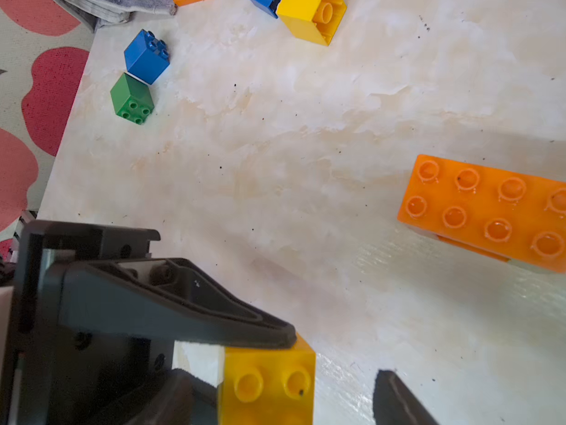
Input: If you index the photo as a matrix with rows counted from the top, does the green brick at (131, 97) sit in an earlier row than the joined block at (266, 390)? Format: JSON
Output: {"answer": "yes"}
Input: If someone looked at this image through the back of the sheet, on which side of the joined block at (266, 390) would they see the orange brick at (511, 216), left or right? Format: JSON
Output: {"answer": "left"}
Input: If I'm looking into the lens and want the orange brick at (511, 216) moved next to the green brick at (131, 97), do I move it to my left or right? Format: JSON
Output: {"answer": "right"}
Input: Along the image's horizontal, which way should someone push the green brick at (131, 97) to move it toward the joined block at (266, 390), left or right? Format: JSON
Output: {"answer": "right"}
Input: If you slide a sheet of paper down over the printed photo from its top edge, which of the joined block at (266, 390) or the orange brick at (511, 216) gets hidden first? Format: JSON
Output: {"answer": "the orange brick"}
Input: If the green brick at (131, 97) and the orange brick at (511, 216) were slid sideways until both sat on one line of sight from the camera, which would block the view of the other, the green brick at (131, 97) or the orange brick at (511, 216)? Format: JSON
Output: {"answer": "the orange brick"}
